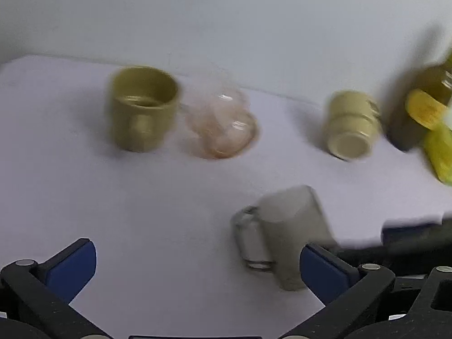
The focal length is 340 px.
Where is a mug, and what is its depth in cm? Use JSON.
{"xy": [145, 94], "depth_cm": 37.5}
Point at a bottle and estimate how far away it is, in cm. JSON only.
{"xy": [428, 96], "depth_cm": 46.1}
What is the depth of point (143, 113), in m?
0.33
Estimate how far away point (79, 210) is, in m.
0.30
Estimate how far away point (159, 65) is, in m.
0.48
